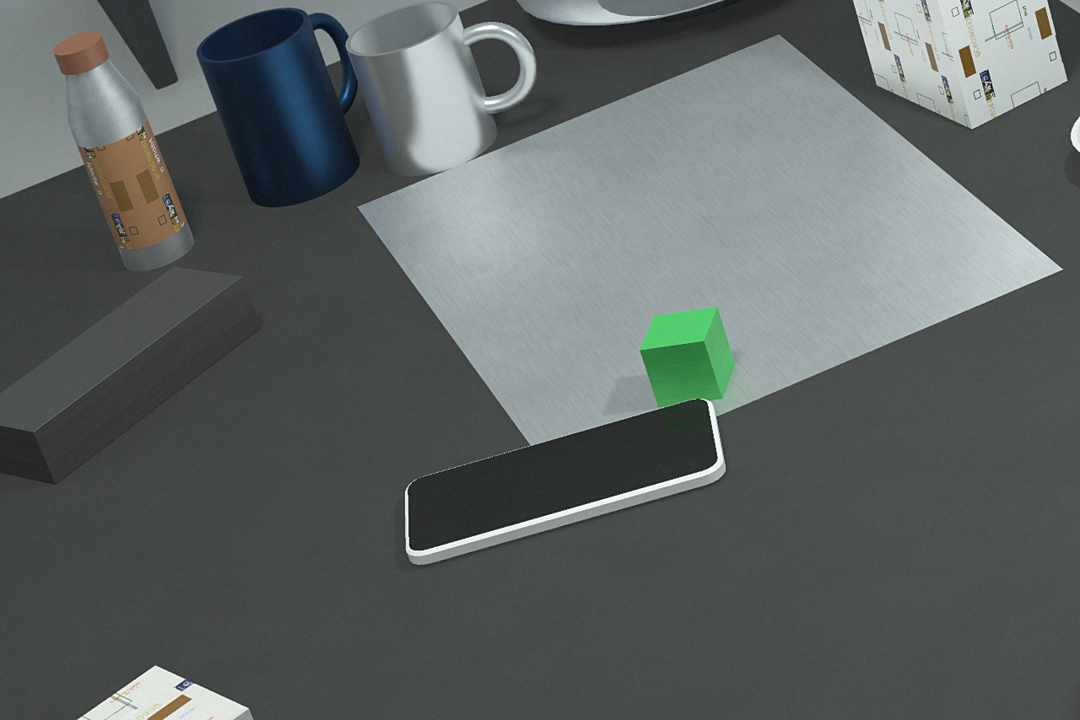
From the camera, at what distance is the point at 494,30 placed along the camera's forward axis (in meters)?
2.057

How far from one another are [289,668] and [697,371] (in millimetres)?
256

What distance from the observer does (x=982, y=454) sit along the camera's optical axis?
1.609 metres

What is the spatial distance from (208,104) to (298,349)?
299.6cm

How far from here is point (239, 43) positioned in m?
2.114

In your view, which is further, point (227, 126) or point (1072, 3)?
point (1072, 3)

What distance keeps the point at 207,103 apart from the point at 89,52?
9.432 ft

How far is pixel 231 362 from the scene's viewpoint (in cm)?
193.1

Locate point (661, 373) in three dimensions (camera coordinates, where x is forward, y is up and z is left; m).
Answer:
(1.729, -0.006, -0.060)

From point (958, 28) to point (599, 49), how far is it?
33.7 cm

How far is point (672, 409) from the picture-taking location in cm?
171.6

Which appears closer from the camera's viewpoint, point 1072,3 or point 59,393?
point 59,393

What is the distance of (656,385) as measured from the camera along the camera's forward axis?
173.3cm

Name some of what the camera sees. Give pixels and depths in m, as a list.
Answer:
- mug (283,104): 2.065 m
- block (121,371): 1.887 m

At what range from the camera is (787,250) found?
6.061ft

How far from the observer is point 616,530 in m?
1.648

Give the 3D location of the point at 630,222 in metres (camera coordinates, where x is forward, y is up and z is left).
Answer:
(1.934, 0.075, -0.050)

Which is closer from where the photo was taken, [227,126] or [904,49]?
[904,49]
